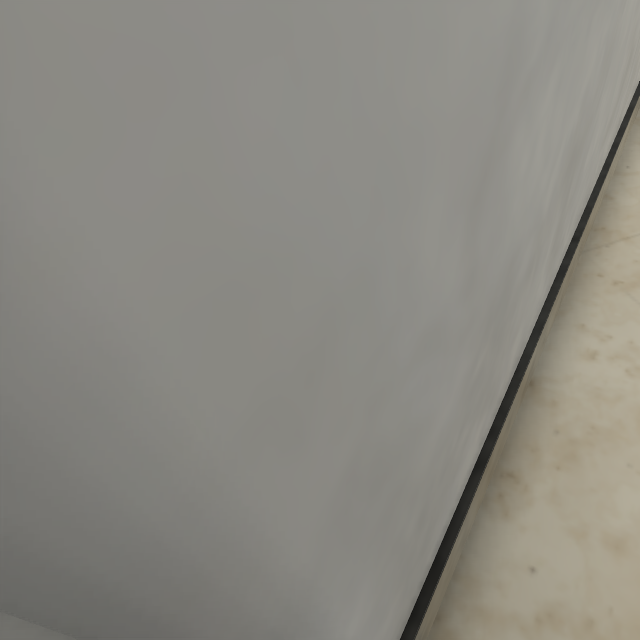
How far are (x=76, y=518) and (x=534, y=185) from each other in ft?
1.04

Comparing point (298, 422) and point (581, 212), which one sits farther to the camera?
point (581, 212)

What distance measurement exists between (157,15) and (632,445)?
0.59 meters

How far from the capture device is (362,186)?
0.12m

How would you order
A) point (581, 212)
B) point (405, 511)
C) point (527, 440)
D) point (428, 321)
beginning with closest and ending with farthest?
point (428, 321) < point (405, 511) < point (527, 440) < point (581, 212)

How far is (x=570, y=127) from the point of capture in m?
0.36

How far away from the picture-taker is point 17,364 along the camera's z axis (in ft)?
0.19

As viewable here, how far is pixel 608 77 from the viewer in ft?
1.55

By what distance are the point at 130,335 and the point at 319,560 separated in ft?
0.43

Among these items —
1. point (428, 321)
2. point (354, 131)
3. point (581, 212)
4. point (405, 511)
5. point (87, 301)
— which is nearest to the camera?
point (87, 301)

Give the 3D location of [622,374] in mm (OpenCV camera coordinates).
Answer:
(360, 65, 563)

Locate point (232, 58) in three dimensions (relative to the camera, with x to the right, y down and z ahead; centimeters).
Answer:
(-1.4, -4.1, 7.4)

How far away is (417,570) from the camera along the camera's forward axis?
342mm

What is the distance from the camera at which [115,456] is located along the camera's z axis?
0.251 ft

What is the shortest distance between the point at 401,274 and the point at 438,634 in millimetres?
407

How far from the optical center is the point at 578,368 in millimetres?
580

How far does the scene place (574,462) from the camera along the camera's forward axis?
504 mm

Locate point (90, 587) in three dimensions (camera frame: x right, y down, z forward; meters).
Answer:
(-0.039, 0.045, 0.080)

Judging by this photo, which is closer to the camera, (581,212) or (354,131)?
(354,131)

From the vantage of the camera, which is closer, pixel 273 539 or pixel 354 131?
pixel 354 131

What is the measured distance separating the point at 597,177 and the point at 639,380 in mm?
314

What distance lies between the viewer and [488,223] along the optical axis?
0.23 metres

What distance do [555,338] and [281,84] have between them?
621 millimetres
